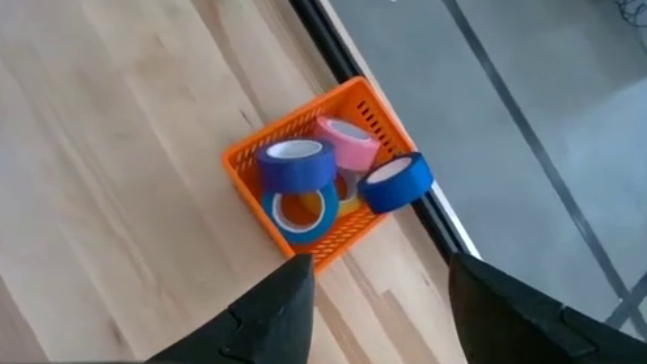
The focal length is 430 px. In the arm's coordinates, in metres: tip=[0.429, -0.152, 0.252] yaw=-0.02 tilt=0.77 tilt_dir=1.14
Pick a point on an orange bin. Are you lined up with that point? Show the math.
Orange bin: pixel (352, 104)
Going straight down, the gripper lands at: (243, 318)
Error right in the image ≈ 0.077 m
Error up in the image ≈ 0.191 m
Image right, in the arm's axes = (cos(yaw), sin(yaw)) = (cos(-0.02), sin(-0.02)) = (1.000, -0.020)
Image up, in the arm's axes = (-sin(yaw), cos(yaw)) = (0.020, 1.000)
Move = error right × image right + error up × image up = 0.077 × (1.000, -0.020) + 0.191 × (0.020, 1.000) = (0.081, 0.189) m
Target = tip + move = (0.429, -0.152) + (0.081, 0.189) = (0.510, 0.037) m
Length of the move = √(0.081² + 0.189²) = 0.206 m
Lined up (within 0.02 m)? 0.206 ≥ 0.02, so no
